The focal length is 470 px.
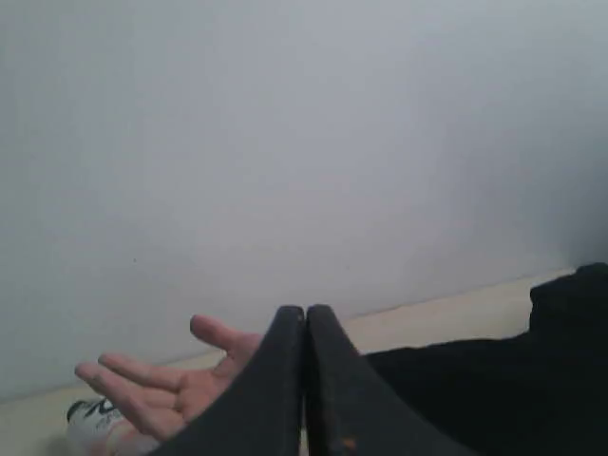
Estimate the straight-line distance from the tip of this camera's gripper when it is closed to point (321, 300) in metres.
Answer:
0.601

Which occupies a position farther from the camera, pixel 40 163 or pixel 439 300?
pixel 439 300

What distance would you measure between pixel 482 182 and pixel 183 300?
471 mm

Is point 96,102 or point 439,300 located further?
point 439,300

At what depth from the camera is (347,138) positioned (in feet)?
2.148

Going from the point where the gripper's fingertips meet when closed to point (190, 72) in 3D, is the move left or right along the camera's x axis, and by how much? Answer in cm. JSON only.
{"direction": "left", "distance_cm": 14.7}

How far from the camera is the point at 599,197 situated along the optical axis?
725mm

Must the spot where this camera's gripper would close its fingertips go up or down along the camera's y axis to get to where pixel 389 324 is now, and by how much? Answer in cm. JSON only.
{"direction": "down", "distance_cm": 13.4}

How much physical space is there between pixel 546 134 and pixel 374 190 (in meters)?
0.264

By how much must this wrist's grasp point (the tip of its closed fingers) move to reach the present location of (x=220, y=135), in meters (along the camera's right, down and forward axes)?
(-0.112, -0.134, 0.513)

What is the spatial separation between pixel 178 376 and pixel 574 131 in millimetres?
644

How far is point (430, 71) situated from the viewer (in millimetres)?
646

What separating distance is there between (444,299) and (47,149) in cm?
60.2

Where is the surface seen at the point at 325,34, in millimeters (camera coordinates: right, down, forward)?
(30, -230, 618)

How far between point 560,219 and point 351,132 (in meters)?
0.358

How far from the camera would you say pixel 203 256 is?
2.206 feet

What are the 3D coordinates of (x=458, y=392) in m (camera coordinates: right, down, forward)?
(0.103, 0.121, 0.312)

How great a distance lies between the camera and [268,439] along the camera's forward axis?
0.063 meters

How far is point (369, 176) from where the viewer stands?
67.2 centimetres

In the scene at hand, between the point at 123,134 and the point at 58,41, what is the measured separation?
13.2cm

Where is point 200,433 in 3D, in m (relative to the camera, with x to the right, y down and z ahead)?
(-0.014, 0.031, 0.065)

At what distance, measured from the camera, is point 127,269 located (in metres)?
0.664

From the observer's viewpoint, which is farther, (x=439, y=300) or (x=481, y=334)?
(x=439, y=300)

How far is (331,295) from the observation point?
71.1 cm

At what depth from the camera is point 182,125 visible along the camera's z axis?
0.625m
